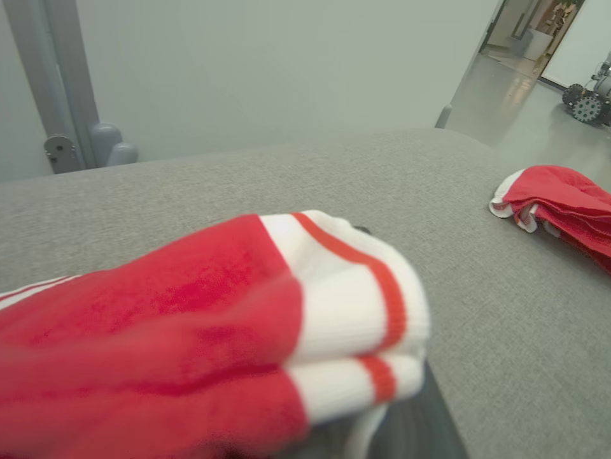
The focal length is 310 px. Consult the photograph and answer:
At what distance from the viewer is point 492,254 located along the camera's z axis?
0.24m

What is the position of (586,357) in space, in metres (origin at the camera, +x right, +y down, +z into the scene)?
(0.186, 0.086, 0.185)

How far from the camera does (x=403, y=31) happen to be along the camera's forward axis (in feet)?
2.20

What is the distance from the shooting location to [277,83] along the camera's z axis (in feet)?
1.98

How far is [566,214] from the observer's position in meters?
0.24

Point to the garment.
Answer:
[339, 306]

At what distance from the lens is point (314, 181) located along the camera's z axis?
0.895ft

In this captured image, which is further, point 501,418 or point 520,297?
point 520,297

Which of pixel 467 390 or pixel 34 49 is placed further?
pixel 34 49

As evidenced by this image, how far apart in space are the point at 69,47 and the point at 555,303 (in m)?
0.61

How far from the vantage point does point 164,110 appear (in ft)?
1.75

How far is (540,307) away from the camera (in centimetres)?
20.8

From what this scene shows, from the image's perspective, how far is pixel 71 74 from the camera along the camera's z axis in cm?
43.5

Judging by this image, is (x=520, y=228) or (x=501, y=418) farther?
(x=520, y=228)

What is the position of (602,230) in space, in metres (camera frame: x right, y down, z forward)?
(0.250, 0.001, 0.232)

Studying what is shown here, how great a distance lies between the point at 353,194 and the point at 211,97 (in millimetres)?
411

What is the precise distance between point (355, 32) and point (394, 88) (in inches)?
8.43

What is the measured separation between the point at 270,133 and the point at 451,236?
514 millimetres
